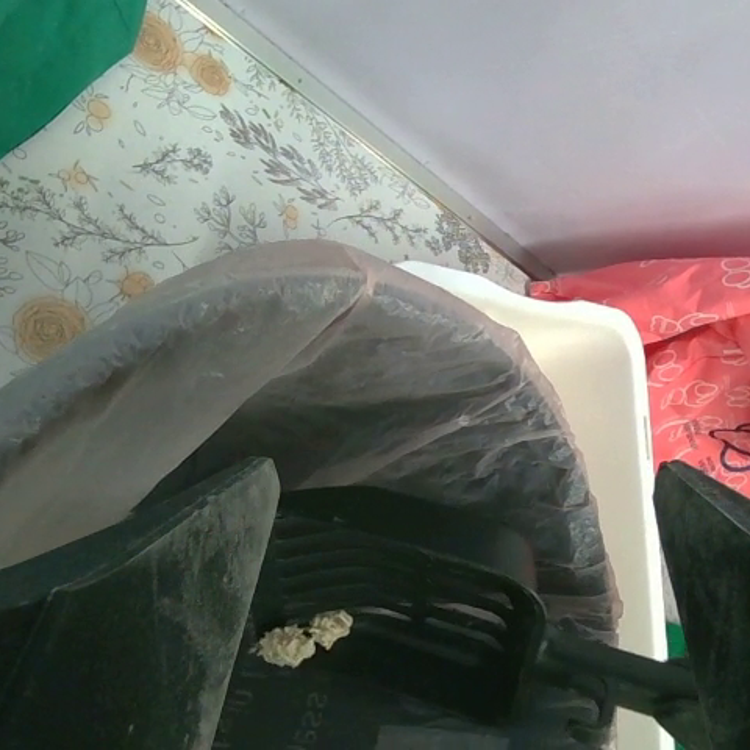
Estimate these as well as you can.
### Report the depth value at the black slotted scoop.
25.1 cm or so.

### Side offset from my fingertips to the black slotted scoop?
Should be 3.3 cm to the left.

